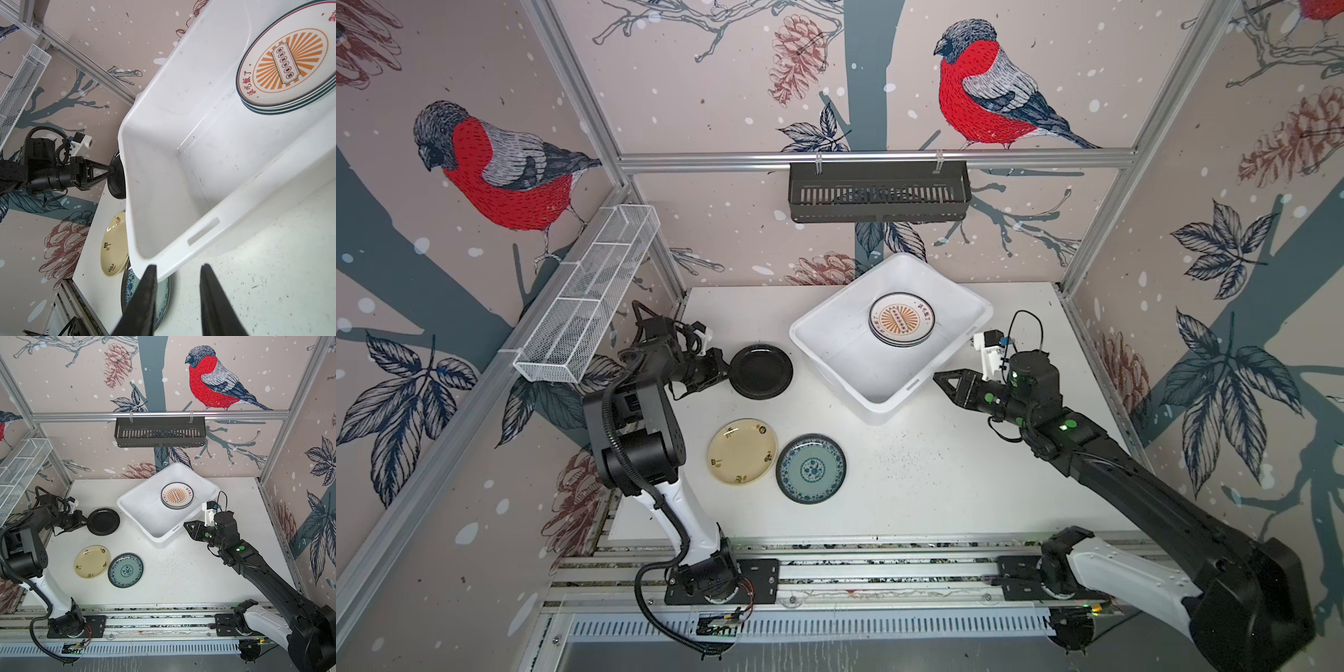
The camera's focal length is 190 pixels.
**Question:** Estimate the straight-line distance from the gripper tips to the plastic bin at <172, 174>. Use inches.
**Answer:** Approximately 12.5 inches.

